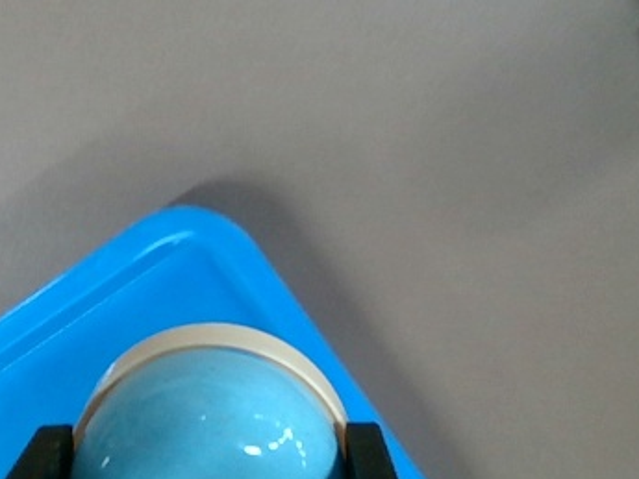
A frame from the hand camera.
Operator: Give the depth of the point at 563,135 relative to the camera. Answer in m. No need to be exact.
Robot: 0.34 m.
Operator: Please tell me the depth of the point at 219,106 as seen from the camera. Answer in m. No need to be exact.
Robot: 0.33 m.
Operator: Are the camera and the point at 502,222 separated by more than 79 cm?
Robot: Nope.
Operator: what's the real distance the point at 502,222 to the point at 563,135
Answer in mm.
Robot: 48 mm.
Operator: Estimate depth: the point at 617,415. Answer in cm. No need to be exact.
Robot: 37 cm.
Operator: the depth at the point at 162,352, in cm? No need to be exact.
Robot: 15 cm.
